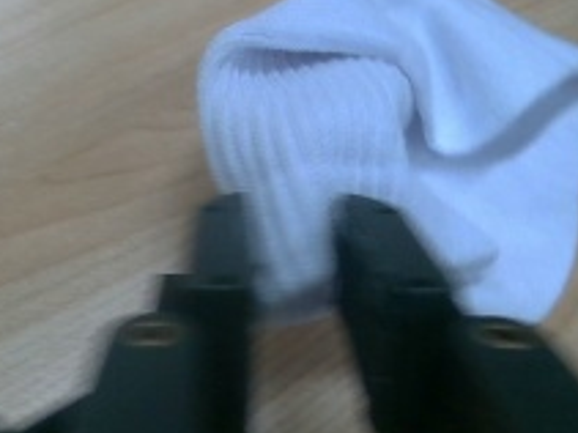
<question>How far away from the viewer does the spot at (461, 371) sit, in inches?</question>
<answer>around 2.8 inches</answer>
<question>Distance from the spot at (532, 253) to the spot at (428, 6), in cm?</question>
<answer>around 7.0 centimetres</answer>
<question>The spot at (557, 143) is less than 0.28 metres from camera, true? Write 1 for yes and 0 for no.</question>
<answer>1</answer>
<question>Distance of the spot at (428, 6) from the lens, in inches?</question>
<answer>around 6.4 inches</answer>
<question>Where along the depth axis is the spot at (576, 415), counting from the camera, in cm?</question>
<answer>around 6.1 centimetres</answer>
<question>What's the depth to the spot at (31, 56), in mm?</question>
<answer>around 152 millimetres</answer>
